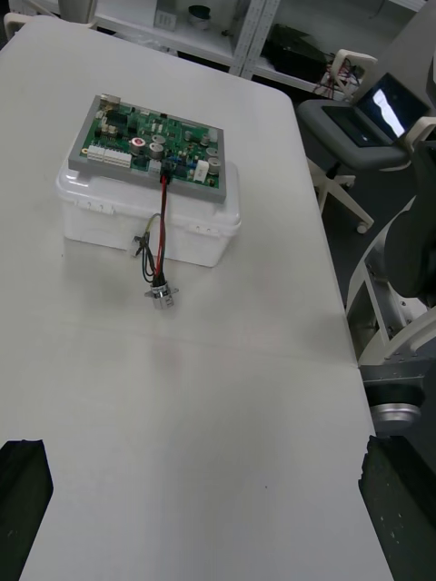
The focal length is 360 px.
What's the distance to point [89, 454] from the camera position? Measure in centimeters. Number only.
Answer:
37
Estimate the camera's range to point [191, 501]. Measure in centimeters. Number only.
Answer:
38
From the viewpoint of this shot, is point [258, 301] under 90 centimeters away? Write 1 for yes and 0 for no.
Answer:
1
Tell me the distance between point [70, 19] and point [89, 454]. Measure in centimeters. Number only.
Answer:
132
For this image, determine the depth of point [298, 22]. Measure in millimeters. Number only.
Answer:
2624
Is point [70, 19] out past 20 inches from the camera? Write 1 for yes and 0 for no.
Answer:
1
